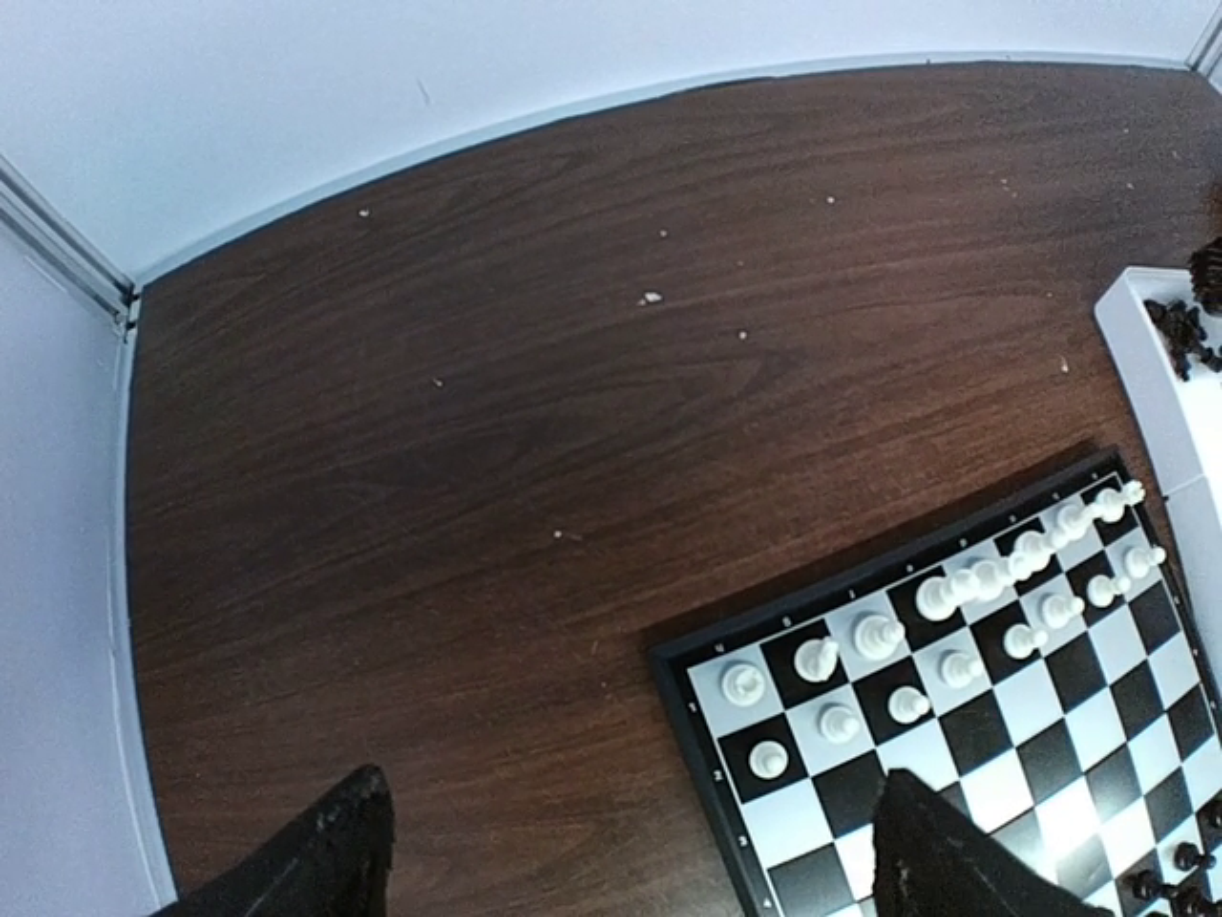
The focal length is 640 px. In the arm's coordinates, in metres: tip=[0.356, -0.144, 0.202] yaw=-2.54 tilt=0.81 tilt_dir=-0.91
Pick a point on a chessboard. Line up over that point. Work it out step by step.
Chessboard: at (1066, 726)
Where the gripper would land: (660, 754)
Error right in the image ≈ 0.195 m
Error up in the image ≈ -0.003 m
Image right, in the arm's axes = (cos(yaw), sin(yaw)) = (cos(-2.54), sin(-2.54)) = (-0.824, -0.566)
Image up, in the arm's axes = (-sin(yaw), cos(yaw)) = (0.566, -0.824)
Move = error right * image right + error up * image up = 0.195 * (-0.824, -0.566) + (-0.003) * (0.566, -0.824) = (-0.162, -0.108) m
Target = tip + move = (0.356, -0.144) + (-0.162, -0.108) = (0.194, -0.252) m
Length of the move = sqrt((-0.162)^2 + (-0.108)^2) = 0.195 m
Already lined up (within 0.02 m)? 0.195 >= 0.02, so no
